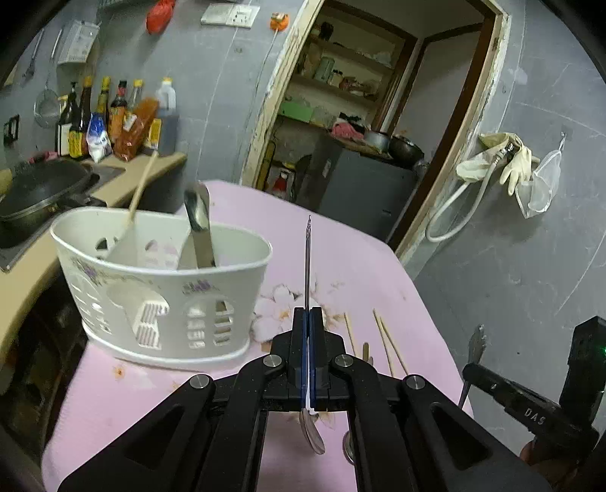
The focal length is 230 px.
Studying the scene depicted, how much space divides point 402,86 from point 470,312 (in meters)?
1.79

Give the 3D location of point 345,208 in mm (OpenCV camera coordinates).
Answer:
(225, -251, 1221)

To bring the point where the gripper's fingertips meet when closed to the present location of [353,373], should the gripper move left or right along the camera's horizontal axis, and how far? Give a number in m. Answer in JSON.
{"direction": "right", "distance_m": 0.017}

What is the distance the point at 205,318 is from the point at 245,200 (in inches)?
14.02

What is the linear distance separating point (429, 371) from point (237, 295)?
0.29 m

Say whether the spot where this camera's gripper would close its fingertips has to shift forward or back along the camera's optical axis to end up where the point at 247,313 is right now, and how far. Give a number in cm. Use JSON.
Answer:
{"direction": "forward", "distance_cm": 5.3}

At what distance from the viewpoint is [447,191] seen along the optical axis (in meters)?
0.78

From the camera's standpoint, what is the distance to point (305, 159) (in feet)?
5.30

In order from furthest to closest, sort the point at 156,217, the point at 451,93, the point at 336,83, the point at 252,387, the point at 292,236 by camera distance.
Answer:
1. the point at 336,83
2. the point at 451,93
3. the point at 292,236
4. the point at 156,217
5. the point at 252,387

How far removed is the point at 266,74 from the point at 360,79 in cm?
153.7

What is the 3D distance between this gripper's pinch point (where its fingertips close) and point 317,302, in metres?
0.20

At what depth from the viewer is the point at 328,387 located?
7.1 centimetres

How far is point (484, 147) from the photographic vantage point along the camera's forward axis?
25.23 inches

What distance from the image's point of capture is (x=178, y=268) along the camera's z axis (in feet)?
0.64

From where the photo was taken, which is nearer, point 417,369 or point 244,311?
point 244,311

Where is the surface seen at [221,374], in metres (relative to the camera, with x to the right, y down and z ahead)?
(-0.081, 0.117, 0.197)

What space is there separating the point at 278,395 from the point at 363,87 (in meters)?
2.18

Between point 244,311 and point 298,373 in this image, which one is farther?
point 244,311

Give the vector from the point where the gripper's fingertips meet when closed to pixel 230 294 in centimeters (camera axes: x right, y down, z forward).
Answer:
(-5.1, -0.8, 2.3)

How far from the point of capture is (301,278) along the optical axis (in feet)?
1.15

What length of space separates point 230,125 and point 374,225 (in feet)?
3.17

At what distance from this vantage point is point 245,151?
686 millimetres

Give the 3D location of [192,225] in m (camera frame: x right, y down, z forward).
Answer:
(-0.093, -0.025, 0.177)

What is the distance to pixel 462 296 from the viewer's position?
2.385ft

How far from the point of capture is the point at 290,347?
90 mm

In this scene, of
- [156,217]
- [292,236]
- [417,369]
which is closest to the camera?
[156,217]

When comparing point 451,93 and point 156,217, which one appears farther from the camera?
point 451,93
